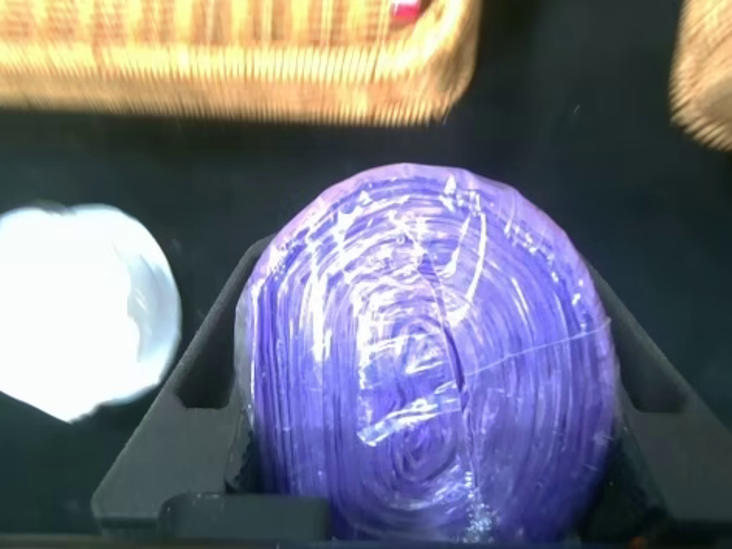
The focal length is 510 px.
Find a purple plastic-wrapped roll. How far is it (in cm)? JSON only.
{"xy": [425, 362], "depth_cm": 8.1}
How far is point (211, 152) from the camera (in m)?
0.256
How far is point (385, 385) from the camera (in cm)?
8.1
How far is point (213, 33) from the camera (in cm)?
24.1
